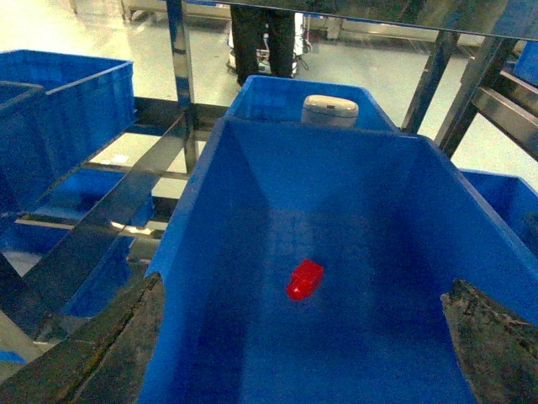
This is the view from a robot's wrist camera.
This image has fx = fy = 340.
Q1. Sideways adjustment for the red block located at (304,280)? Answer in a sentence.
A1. To line the gripper up with the red block located at (304,280), it needs to move 2.9 centimeters right.

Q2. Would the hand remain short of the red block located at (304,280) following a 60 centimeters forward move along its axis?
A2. no

